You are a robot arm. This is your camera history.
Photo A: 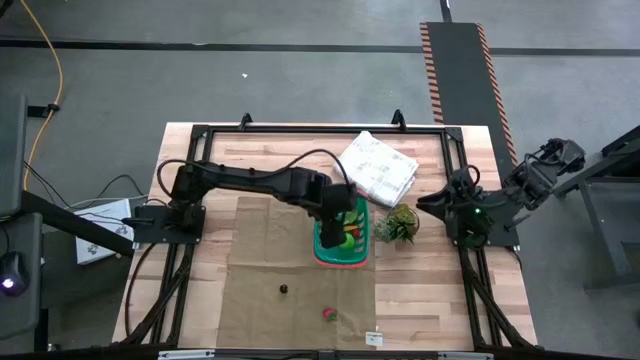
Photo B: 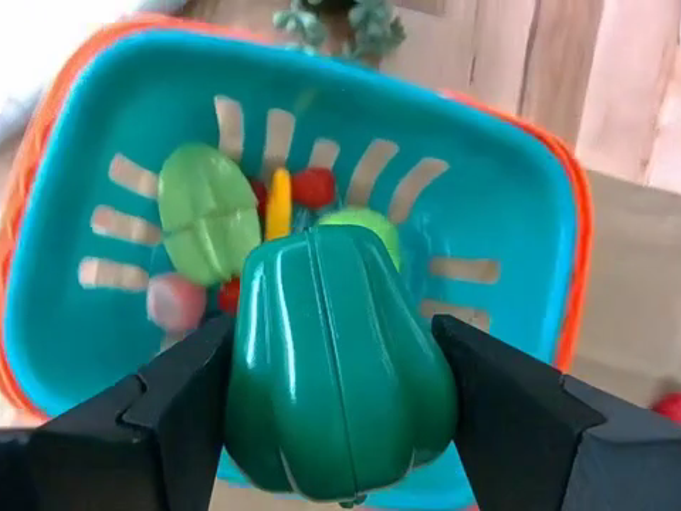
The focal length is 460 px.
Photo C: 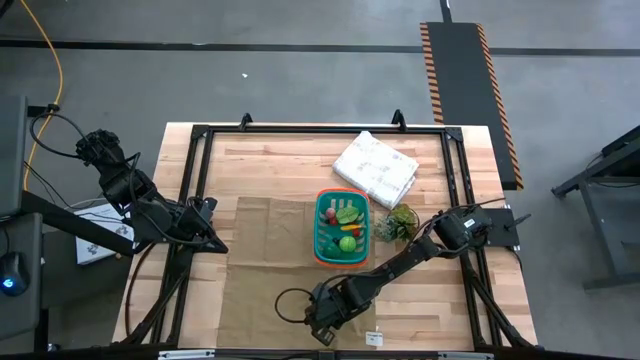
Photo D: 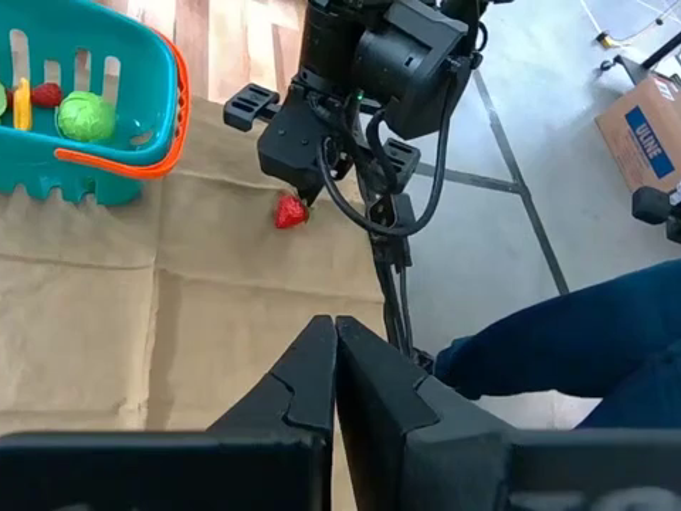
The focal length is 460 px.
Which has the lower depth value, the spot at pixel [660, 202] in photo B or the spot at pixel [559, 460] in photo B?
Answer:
The spot at pixel [559, 460] in photo B.
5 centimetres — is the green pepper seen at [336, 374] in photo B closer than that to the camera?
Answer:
No.
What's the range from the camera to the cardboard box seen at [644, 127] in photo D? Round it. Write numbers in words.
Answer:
Two hundred seventy-six centimetres.
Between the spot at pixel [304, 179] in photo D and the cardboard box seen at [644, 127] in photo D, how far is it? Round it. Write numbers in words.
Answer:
Three hundred three centimetres.
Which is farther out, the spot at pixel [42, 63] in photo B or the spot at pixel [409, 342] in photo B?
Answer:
The spot at pixel [42, 63] in photo B.
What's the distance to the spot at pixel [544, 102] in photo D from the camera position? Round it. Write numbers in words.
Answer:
Two hundred eighty-nine centimetres.
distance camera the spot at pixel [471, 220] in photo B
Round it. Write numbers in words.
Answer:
Twenty-five centimetres.
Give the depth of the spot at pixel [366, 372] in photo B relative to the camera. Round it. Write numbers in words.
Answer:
Eight centimetres.
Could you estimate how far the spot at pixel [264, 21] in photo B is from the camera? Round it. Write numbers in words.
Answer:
Twenty-seven centimetres.
